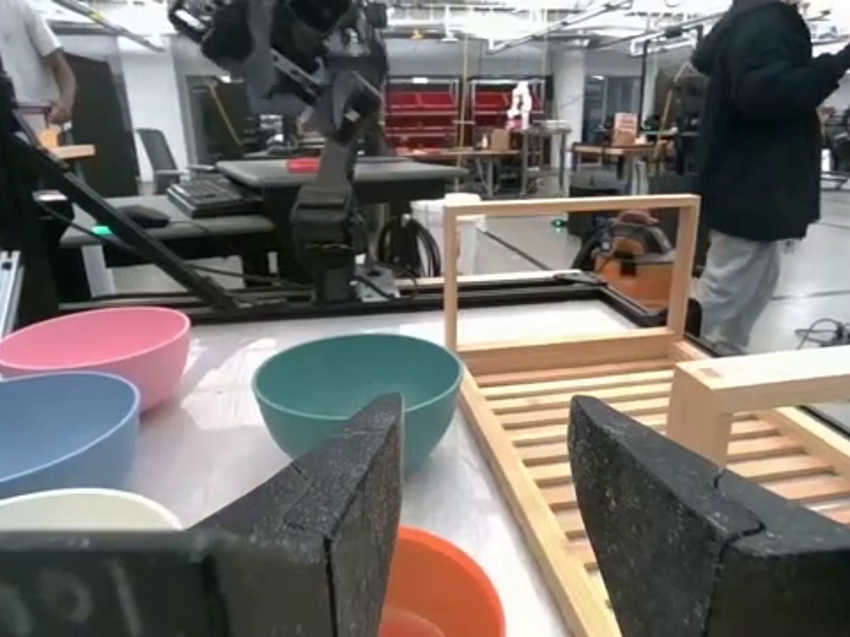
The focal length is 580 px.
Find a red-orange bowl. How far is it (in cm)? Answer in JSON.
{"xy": [441, 598], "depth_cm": 26.6}
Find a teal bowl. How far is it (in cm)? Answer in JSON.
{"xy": [324, 377], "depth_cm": 47.0}
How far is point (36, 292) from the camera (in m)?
0.690
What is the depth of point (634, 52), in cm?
458.4
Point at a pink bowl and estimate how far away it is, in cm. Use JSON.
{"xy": [112, 330], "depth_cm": 53.7}
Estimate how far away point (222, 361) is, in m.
0.606
